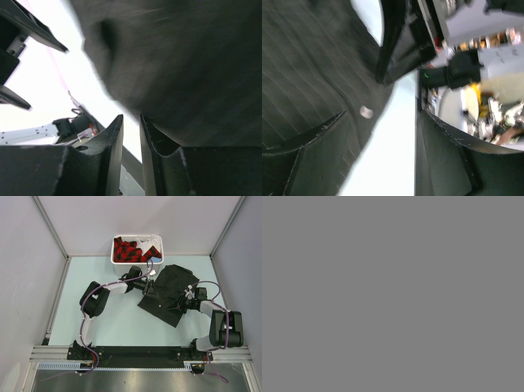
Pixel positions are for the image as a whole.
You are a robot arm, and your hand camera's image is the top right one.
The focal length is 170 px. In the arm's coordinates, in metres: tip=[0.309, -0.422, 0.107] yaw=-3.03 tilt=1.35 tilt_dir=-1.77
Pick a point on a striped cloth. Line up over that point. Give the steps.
Striped cloth: at (291, 65)
Where the gripper would land: (327, 120)
Gap right in the image ~ -0.050 m
Gap up in the image ~ 0.047 m
Image right, in the arm's axes = (cos(yaw), sin(yaw)) = (cos(-3.03), sin(-3.03)) = (-0.994, -0.111)
Image up, in the arm's axes = (-sin(yaw), cos(yaw)) = (0.111, -0.994)
Move = gap right * image right + gap up * image up = -0.050 * (-0.994, -0.111) + 0.047 * (0.111, -0.994) = (0.055, -0.041) m
Goal = tip + move = (0.309, -0.422) + (0.055, -0.041) = (0.364, -0.463) m
Length of the move = sqrt(0.055**2 + (-0.041)**2) = 0.069 m
Lined up already (within 0.02 m)? 0.069 >= 0.02, so no
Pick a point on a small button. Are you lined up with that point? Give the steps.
Small button: at (366, 112)
Where the gripper would land: (327, 120)
Gap right in the image ~ 0.061 m
Gap up in the image ~ 0.018 m
Image right, in the arm's axes = (cos(yaw), sin(yaw)) = (cos(-3.03), sin(-3.03)) = (-0.994, -0.111)
Image up, in the arm's axes = (-sin(yaw), cos(yaw)) = (0.111, -0.994)
Move = gap right * image right + gap up * image up = 0.061 * (-0.994, -0.111) + 0.018 * (0.111, -0.994) = (-0.059, -0.025) m
Goal = tip + move = (0.309, -0.422) + (-0.059, -0.025) = (0.250, -0.447) m
Length of the move = sqrt((-0.059)**2 + (-0.025)**2) = 0.064 m
Lined up (within 0.02 m)? 0.064 >= 0.02, so no
